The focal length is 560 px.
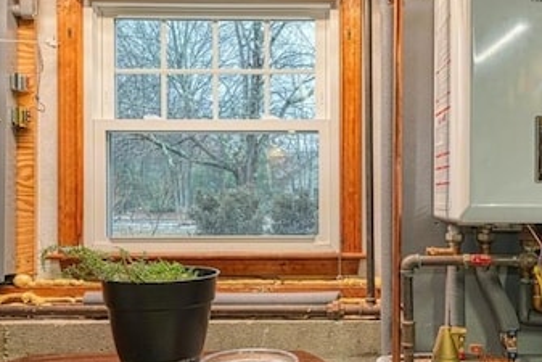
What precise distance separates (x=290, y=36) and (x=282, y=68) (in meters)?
0.13

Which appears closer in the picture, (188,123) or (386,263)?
(386,263)

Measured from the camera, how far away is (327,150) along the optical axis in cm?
213

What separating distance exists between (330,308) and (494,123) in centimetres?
86

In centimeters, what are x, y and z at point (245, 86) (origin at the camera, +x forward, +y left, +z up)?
(222, 9, 36)

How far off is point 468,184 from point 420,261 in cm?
31

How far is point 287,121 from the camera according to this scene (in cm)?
217

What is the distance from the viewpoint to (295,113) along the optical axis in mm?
2184

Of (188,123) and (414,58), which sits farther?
(188,123)

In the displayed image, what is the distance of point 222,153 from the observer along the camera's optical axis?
7.24 feet

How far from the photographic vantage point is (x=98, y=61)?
226cm

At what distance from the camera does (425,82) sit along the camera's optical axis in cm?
180

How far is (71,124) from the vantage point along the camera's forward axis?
2196mm

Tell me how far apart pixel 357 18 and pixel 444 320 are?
1140mm

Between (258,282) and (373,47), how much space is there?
3.17 feet

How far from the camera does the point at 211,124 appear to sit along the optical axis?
219 centimetres

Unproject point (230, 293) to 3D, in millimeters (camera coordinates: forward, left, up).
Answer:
(2011, 137, -399)

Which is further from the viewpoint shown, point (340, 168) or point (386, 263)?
point (340, 168)

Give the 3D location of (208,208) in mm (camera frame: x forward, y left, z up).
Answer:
(2208, 235, -107)

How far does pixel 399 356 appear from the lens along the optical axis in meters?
1.57

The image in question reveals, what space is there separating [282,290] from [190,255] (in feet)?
1.22
